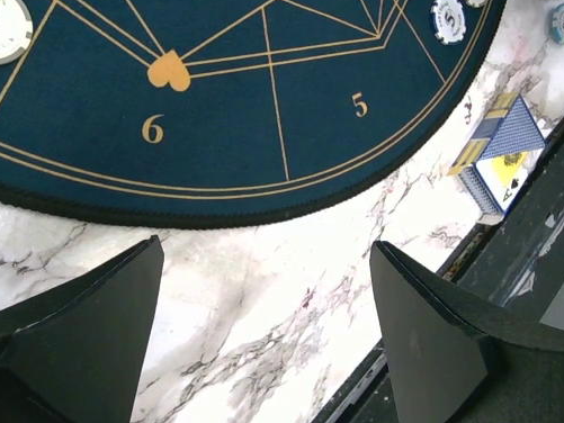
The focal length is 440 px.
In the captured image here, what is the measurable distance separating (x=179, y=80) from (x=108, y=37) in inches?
1.66

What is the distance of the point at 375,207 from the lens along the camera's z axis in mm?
336

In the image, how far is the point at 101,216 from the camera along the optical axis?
0.769 ft

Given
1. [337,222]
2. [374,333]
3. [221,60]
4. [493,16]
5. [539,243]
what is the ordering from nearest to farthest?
[221,60] < [337,222] < [374,333] < [493,16] < [539,243]

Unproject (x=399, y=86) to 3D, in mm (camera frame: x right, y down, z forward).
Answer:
(89, -95, 331)

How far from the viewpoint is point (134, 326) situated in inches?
4.85

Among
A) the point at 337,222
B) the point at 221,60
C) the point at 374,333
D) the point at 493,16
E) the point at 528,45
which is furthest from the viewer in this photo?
the point at 528,45

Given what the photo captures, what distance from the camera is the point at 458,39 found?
35.6 centimetres

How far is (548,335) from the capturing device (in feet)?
0.23

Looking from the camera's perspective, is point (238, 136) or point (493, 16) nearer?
point (238, 136)

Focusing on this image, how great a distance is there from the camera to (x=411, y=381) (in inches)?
4.19

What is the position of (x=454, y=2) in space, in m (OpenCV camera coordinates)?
(0.140, -0.170, 0.350)

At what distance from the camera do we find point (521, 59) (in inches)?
16.29

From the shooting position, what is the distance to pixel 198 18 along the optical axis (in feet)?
0.82

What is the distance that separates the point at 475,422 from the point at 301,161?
234 mm

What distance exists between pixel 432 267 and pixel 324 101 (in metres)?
0.17

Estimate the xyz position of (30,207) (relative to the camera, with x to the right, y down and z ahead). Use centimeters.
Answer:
(-12.4, -0.2, 21.8)

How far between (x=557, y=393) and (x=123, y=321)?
97mm

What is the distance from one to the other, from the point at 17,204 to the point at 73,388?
0.521 ft

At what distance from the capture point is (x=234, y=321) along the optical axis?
0.28 metres

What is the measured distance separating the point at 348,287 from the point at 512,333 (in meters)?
0.26

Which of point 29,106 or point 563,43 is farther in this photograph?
point 563,43

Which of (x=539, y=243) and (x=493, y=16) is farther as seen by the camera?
(x=539, y=243)
